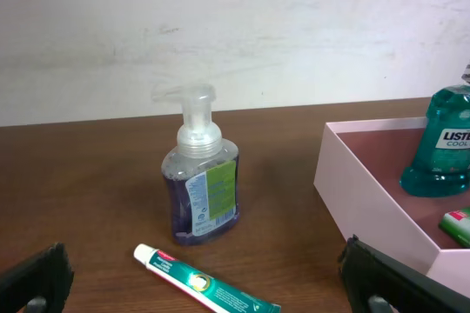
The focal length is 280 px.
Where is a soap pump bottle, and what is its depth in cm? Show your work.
Location: (201, 163)
Edge pixels: (162, 168), (237, 159)
Span in the image = sqrt((237 - 162)^2 + (168 - 159)^2) = 76 px
Actual span: about 7.2 cm
Distance from the camera = focal length * actual span / span in the image = 280 * 7.2 / 76 = 26.5 cm
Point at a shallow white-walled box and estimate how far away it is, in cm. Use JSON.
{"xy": [392, 218], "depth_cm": 21.6}
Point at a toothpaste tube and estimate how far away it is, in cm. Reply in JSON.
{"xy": [199, 285], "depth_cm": 24.8}
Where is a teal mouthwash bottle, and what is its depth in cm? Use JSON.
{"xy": [439, 176], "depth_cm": 32.9}
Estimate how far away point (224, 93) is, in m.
0.600
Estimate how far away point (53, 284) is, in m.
0.085
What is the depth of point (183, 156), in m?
0.259
